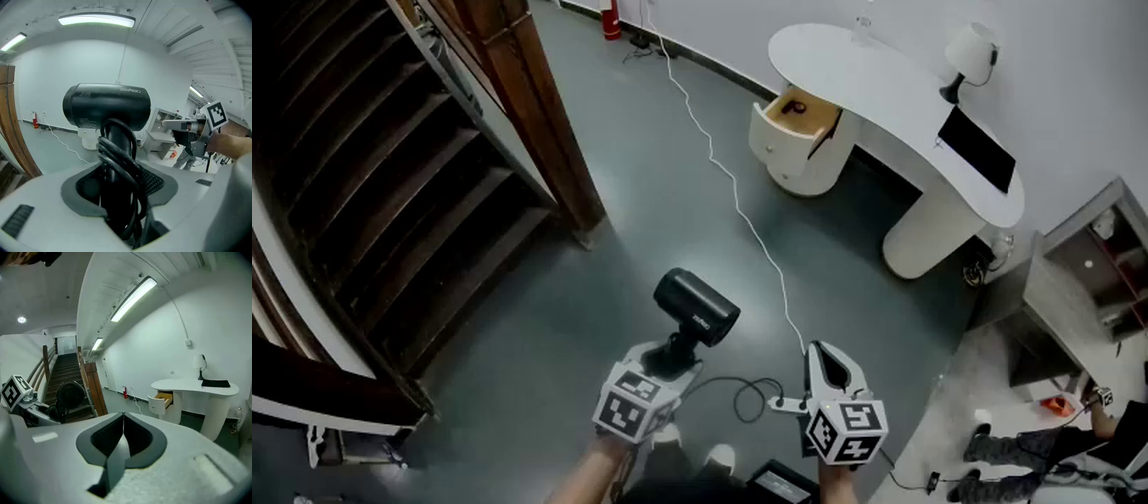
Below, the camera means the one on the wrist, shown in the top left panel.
**Work out how far the hair dryer seen at (107,106) is from the camera's viewpoint.
a) 0.10 m b) 0.05 m**
a) 0.10 m

**Work out how far the point at (101,174) is from the camera's viewpoint.
a) 0.05 m b) 0.09 m**
b) 0.09 m

**Work out how far the point at (159,109) is from the camera's viewpoint.
a) 3.47 m b) 1.62 m**
b) 1.62 m

**Work out how far the point at (59,115) is from the camera's viewpoint.
a) 4.96 m b) 9.36 m c) 1.39 m d) 2.62 m**
c) 1.39 m

**Work out how far the point at (53,124) is from the camera's viewpoint.
a) 2.90 m b) 5.90 m c) 0.70 m d) 1.43 m**
d) 1.43 m

**Work out how far the point at (85,72) is from the camera's viewpoint.
a) 0.63 m b) 1.16 m**
b) 1.16 m

**Is it the case that the point at (181,86) is closer to the camera than the point at (128,65)?
a) No b) Yes**
a) No

